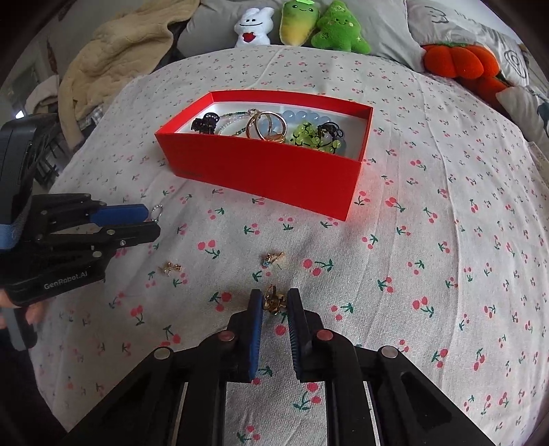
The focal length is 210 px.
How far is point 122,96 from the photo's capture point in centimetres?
43.7

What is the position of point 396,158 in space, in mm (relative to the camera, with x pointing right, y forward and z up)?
(126, 183, 87)

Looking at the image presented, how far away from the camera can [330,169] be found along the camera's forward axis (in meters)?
0.118

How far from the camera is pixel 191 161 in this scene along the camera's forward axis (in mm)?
167

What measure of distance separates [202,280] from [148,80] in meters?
0.658

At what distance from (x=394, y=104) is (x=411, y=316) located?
0.312 meters

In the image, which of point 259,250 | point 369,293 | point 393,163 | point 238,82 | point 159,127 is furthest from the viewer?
point 238,82

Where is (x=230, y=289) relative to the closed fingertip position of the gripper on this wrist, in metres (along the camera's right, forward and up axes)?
(-0.030, 0.003, 0.006)

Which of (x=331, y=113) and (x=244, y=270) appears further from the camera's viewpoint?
(x=331, y=113)

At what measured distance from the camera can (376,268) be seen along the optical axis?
12.7 centimetres

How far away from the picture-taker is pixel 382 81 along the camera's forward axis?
255 mm

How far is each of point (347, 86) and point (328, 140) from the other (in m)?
0.224

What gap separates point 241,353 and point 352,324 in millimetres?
72

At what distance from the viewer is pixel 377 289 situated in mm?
120

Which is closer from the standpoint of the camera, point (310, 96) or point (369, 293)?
point (369, 293)

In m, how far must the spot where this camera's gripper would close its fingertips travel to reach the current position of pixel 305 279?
0.022

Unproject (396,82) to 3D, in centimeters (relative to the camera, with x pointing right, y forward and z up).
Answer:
(21.4, 25.1, 28.2)

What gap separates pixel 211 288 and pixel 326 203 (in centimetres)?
9.7

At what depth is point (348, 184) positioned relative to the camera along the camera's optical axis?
0.121 meters

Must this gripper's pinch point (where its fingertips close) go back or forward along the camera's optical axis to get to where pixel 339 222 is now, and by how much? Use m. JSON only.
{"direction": "forward", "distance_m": 0.021}

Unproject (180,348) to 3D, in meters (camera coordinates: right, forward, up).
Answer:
(-0.059, 0.110, -0.066)

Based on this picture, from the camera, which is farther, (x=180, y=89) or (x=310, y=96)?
(x=180, y=89)

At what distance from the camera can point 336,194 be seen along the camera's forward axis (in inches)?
5.20

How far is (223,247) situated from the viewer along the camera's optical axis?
148 millimetres

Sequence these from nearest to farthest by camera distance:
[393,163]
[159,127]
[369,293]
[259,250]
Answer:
[369,293], [259,250], [393,163], [159,127]

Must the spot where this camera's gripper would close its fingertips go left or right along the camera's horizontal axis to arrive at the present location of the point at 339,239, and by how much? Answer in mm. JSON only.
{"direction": "right", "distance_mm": 43}

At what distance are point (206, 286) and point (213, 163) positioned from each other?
0.316 feet
